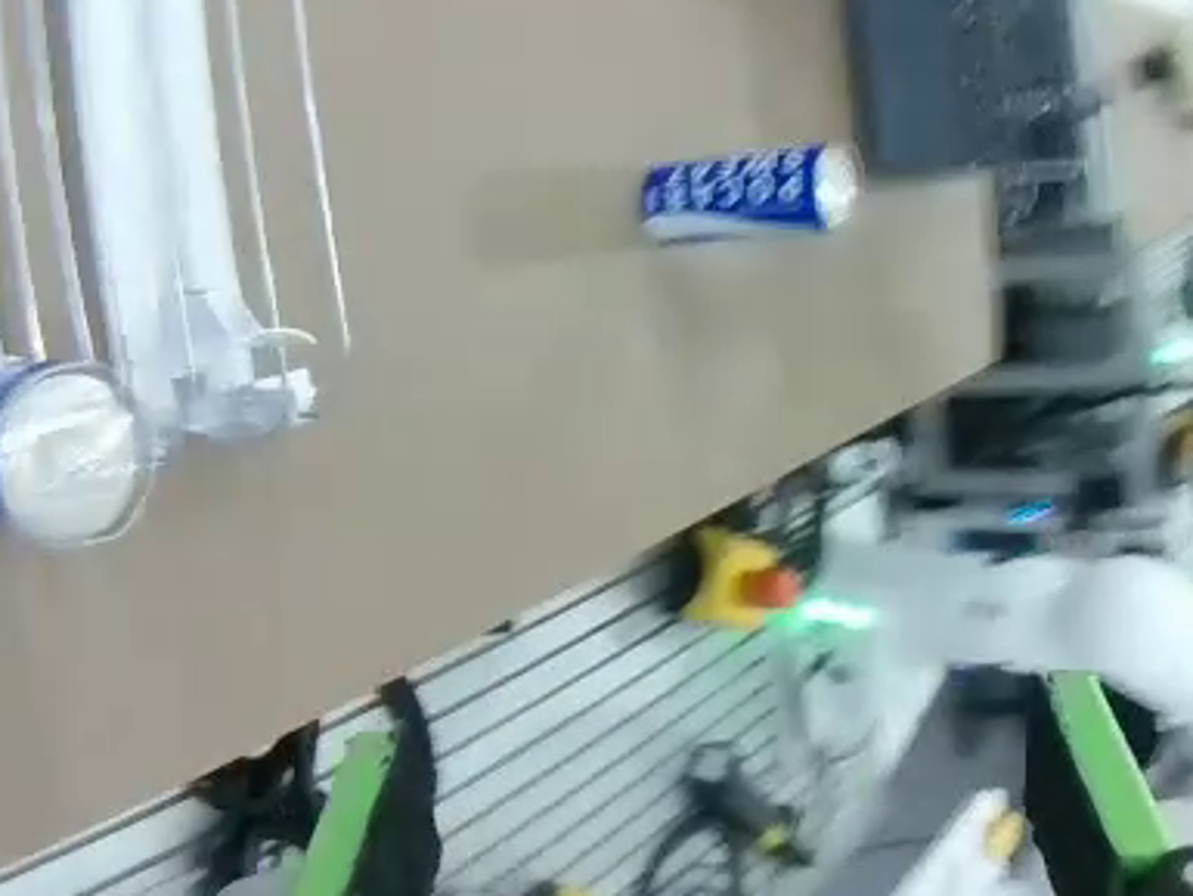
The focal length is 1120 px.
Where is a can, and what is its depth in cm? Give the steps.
Pixel: (773, 190)
Edge pixels: (746, 152), (752, 233)
Size in the image = √((752 − 746)² + (233 − 152)²) = 81 px
Real size ≈ 4.9 cm
Depth = focal length × real size ÷ size in the image = 1120 × 4.9 ÷ 81 = 67.8 cm
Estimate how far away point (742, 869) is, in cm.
107.2
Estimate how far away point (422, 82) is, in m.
0.551
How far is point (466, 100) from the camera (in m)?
0.576
